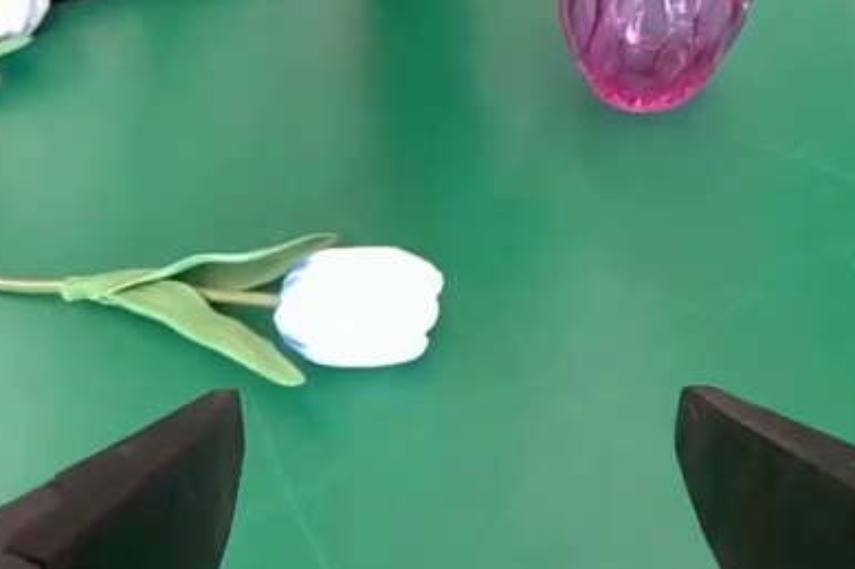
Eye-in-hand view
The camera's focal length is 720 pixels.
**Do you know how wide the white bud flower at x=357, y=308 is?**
Approx. 4.9 cm

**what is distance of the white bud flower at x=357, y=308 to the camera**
Approx. 21.1 cm

